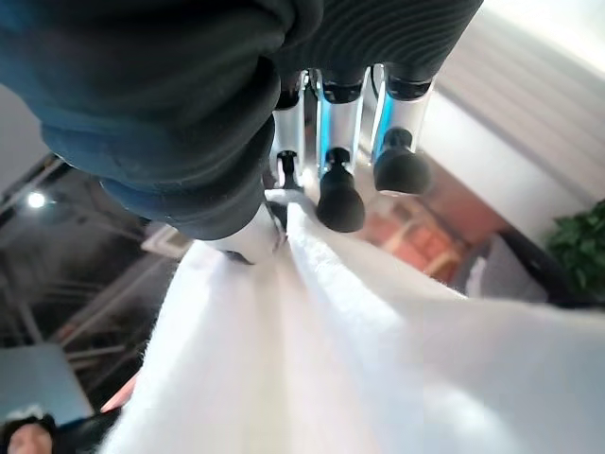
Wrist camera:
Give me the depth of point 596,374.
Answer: Estimated at 2.5 inches.
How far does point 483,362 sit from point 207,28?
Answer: My estimate is 3.5 inches.
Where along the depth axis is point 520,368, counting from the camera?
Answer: Roughly 2.7 inches.
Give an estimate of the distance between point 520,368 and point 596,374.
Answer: roughly 0.6 inches
